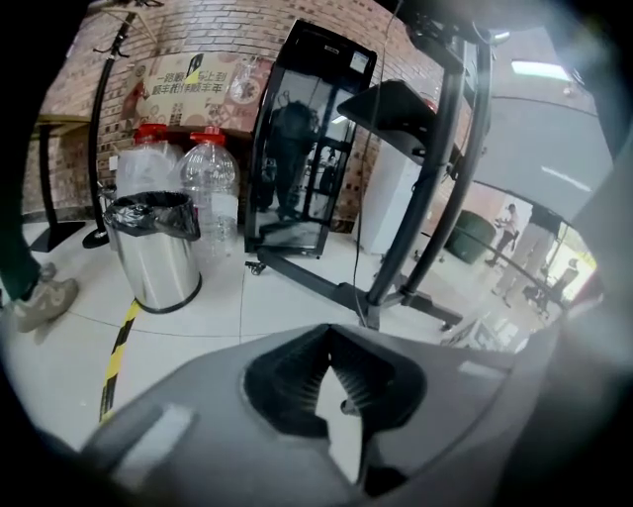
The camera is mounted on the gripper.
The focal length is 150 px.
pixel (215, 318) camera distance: 13.4 inches
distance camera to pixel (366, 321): 13.4 inches
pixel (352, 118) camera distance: 12.9 inches
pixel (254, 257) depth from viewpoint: 24.7 inches
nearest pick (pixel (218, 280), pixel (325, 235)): pixel (218, 280)
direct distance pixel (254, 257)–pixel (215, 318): 12.8 inches
